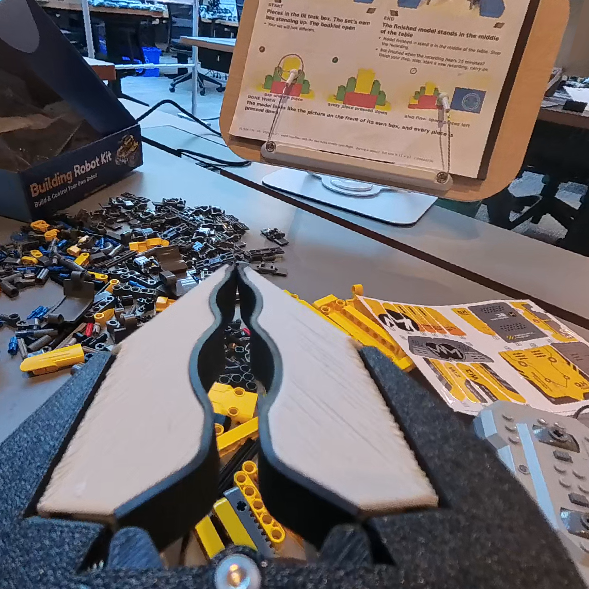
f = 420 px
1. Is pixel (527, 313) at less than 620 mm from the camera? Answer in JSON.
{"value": true}
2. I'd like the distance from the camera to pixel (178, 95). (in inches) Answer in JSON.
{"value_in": 183}
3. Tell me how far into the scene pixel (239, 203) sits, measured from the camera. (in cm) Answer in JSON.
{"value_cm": 54}
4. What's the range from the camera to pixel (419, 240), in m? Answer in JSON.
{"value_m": 0.52}
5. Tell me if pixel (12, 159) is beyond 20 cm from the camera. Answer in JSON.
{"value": true}
